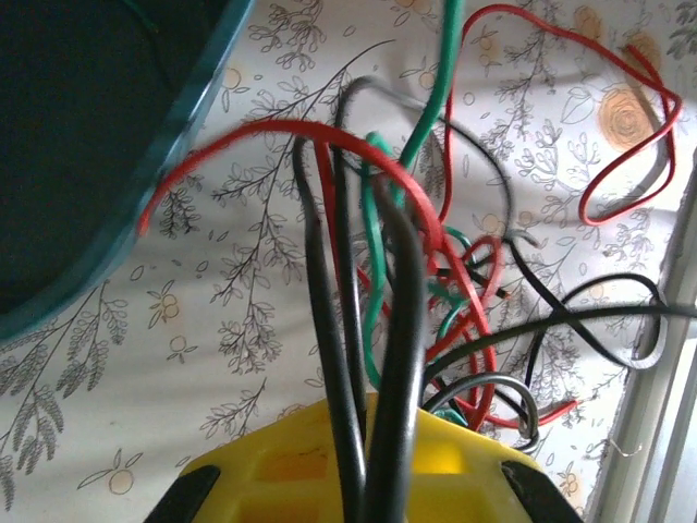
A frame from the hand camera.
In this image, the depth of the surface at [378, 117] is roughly 18.9 cm.
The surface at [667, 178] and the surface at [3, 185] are 31.0 cm apart.
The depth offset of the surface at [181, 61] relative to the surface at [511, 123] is -4.5 cm.
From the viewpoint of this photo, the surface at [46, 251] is 14.8 cm away.
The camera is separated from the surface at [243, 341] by 16.7 cm.
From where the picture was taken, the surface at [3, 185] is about 14.6 cm away.
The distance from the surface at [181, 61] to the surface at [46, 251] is 8.6 cm.
